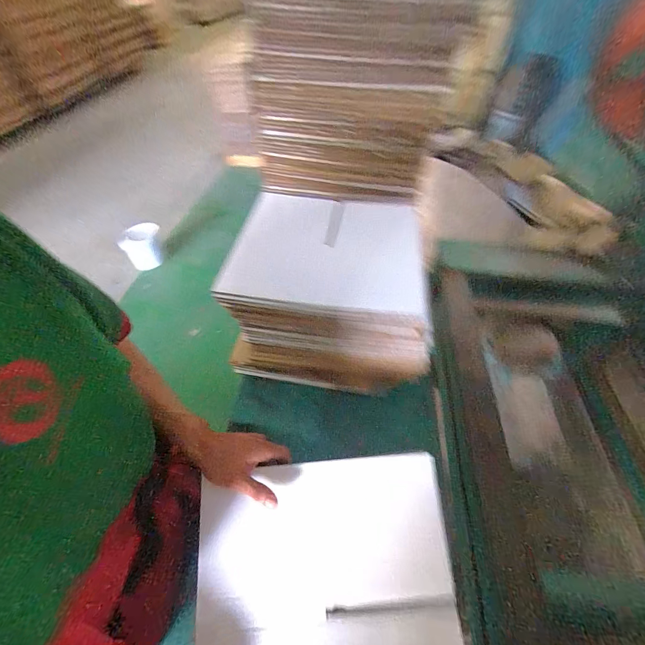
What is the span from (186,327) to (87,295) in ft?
5.229

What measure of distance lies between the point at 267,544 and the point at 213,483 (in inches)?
4.04

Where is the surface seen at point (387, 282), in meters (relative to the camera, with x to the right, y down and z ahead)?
(0.171, -0.103, 0.796)

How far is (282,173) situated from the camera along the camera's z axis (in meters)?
0.628

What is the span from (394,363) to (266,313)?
24.2 centimetres

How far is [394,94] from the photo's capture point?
1.577ft

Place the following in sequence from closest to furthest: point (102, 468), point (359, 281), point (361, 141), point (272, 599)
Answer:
point (102, 468)
point (272, 599)
point (361, 141)
point (359, 281)

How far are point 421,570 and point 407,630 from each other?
0.059m

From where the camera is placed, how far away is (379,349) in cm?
52.4

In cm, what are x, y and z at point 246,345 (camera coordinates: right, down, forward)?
(-14.2, 4.3, 57.0)

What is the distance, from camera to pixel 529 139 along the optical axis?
6.139ft

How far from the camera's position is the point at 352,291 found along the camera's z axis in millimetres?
841

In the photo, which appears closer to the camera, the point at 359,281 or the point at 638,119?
the point at 359,281

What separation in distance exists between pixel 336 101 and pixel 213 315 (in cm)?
150.7

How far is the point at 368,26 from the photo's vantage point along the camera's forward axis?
0.385 m

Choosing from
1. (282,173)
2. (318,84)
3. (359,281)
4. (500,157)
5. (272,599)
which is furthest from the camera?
(500,157)

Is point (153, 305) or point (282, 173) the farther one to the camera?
point (153, 305)

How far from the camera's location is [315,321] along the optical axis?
0.492 m

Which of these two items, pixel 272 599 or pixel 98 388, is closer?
pixel 98 388

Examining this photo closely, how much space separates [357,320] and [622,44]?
5.682 ft

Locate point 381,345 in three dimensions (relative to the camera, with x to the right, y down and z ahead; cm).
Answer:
(10.0, 3.8, 51.4)

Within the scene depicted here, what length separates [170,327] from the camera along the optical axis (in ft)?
5.844

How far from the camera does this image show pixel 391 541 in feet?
1.280
